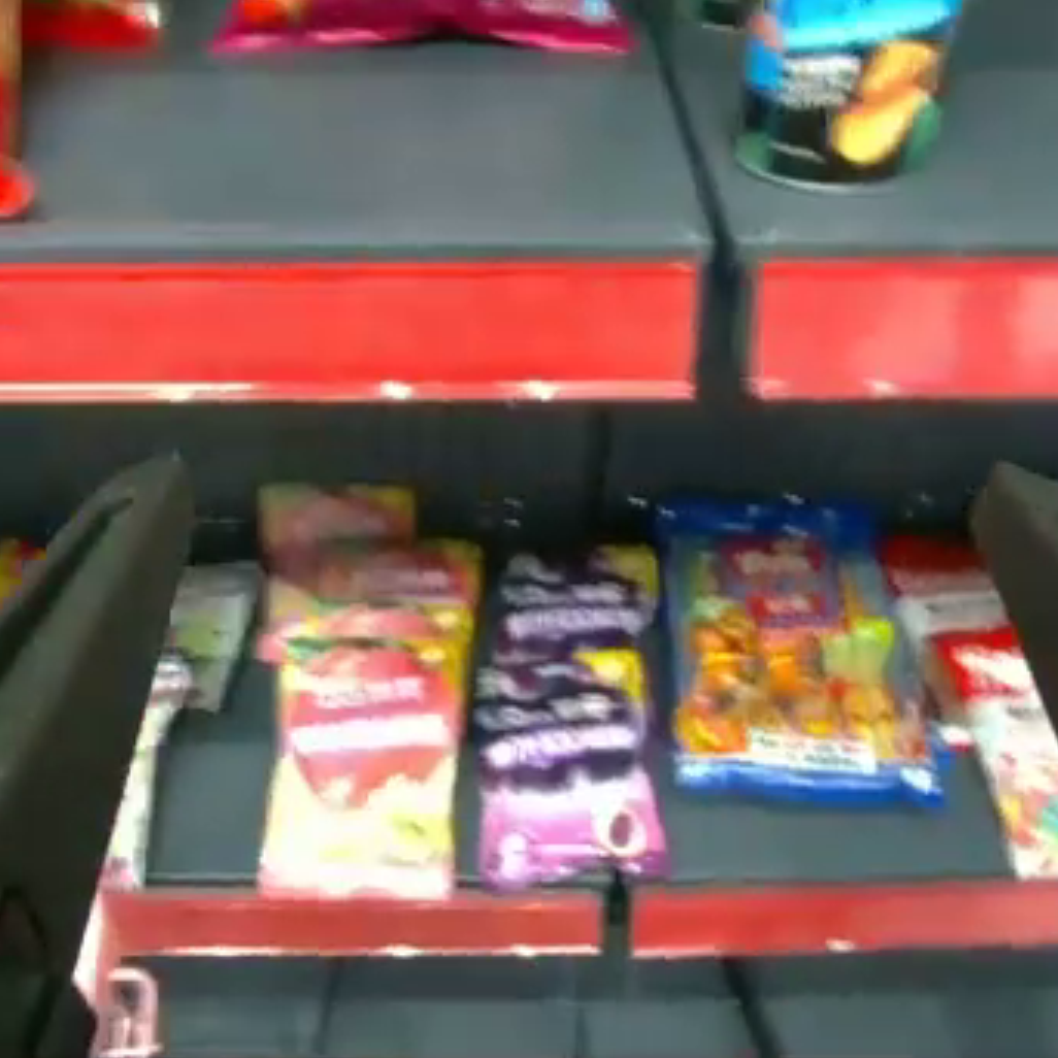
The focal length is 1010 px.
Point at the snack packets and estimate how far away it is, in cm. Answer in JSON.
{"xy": [573, 709], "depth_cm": 65.8}
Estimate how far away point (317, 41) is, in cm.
41.6
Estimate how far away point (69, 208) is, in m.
0.309
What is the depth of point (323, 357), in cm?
29.8
